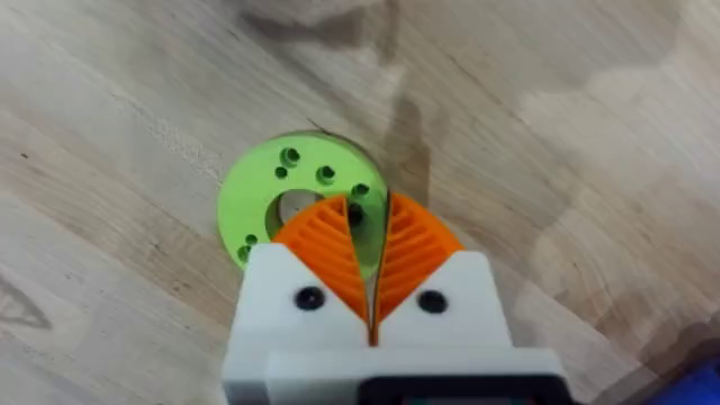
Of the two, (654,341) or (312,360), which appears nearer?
(312,360)

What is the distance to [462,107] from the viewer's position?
20.8 cm

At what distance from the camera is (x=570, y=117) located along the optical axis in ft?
0.679

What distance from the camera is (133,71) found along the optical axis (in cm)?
21.1

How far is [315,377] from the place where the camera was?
104 mm

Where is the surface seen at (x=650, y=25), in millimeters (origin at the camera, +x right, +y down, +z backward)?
(135, -81, -193)

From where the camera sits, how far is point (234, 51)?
0.206 meters

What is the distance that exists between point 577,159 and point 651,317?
107 millimetres

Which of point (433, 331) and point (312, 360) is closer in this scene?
point (312, 360)

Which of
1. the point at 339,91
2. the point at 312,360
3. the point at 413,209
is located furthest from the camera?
the point at 339,91

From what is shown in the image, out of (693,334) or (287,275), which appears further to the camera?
(693,334)

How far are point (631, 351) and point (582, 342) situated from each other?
0.030m

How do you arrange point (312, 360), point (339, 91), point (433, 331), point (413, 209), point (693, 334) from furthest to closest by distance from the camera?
point (693, 334) → point (339, 91) → point (413, 209) → point (433, 331) → point (312, 360)

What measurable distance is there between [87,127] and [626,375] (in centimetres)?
33.9

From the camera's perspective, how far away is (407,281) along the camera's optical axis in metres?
0.154

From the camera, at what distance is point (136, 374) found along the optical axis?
10.44 inches

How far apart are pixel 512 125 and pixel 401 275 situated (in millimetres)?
105

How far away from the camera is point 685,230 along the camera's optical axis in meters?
0.220

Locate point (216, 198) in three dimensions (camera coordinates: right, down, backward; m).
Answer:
(-0.082, 0.001, -0.228)

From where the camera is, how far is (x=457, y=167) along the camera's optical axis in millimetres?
217

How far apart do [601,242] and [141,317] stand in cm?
27.3

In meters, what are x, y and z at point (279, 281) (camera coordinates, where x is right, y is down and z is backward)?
(-0.030, 0.030, -0.146)

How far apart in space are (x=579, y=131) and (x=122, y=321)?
0.285 meters
